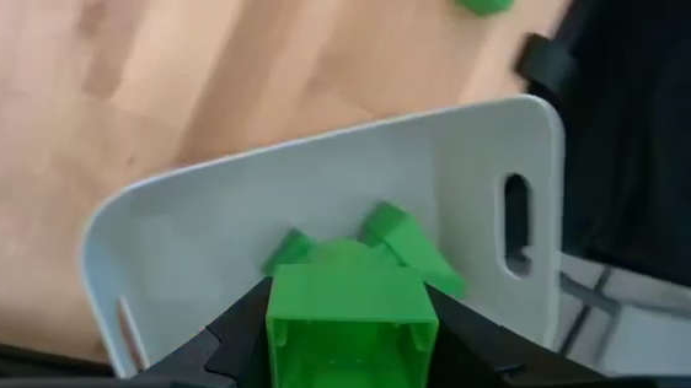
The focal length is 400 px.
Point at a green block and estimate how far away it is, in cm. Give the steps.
Location: (351, 321)
Endpoints: (268, 342), (434, 342)
Apparent span = 434 − 268 = 166 px
Actual span ≈ 3.0 cm
Depth = focal length × actual span ÷ apparent span = 400 × 3.0 ÷ 166 = 7.2 cm
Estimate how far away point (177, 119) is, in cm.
19.3
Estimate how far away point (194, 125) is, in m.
0.20
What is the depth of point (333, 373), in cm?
8.0
